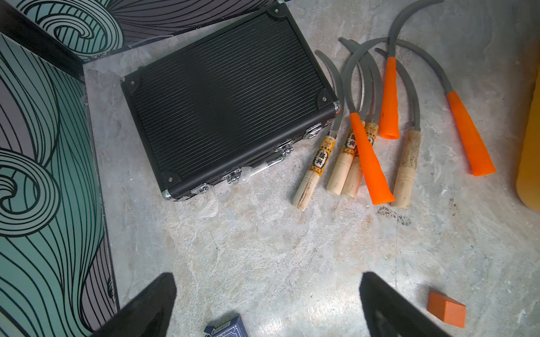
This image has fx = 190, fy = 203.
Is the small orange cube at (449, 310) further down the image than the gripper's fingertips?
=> Yes
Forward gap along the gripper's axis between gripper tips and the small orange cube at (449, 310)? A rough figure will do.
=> Around 95 mm
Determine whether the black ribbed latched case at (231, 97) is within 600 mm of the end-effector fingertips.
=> Yes
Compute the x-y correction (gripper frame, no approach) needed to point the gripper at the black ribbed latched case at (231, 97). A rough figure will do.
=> Left: 54 mm, up: 52 mm
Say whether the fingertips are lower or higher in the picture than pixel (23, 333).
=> Higher
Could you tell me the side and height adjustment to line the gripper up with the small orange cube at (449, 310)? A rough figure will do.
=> Right: 263 mm, down: 202 mm
